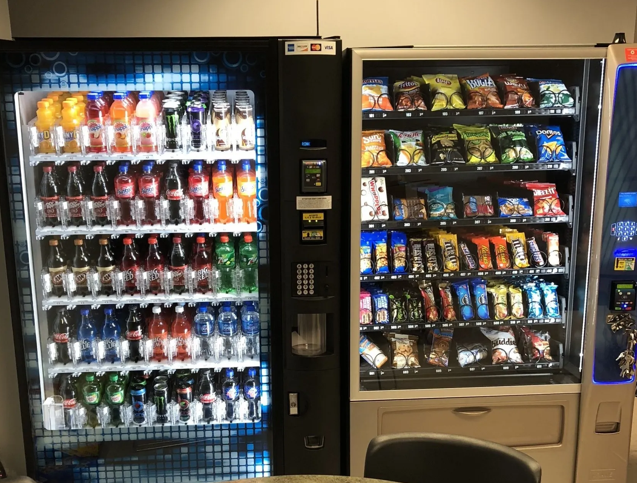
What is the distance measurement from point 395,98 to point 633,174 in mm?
1046

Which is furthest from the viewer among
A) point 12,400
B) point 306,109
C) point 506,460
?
point 12,400

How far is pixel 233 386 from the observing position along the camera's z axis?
2.63m

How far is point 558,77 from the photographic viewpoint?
264 cm

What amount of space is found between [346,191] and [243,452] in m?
1.33

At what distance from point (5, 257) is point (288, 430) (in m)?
1.46

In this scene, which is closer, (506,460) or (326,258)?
(506,460)

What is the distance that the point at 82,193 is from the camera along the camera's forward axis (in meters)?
2.49

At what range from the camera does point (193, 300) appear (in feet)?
8.04

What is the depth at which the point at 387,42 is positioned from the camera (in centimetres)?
299

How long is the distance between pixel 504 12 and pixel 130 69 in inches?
76.3

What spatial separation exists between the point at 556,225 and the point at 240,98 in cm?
161

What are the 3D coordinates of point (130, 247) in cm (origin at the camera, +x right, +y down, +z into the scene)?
(-84, 3, 254)

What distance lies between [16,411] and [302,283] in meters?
1.59

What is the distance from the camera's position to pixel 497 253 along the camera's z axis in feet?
8.84

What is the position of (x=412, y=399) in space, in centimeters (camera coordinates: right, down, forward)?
(42, 71, 255)

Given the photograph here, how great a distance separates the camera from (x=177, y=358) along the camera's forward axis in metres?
2.60

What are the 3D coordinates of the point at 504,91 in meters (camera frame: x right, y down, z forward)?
(0.83, -0.67, 2.60)

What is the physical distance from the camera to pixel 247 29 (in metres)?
2.90

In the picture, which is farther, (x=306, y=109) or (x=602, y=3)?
(x=602, y=3)

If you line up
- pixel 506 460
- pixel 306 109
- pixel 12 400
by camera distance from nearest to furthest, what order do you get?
pixel 506 460, pixel 306 109, pixel 12 400

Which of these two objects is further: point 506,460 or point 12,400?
point 12,400

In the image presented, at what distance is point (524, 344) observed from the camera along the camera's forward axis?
284 centimetres
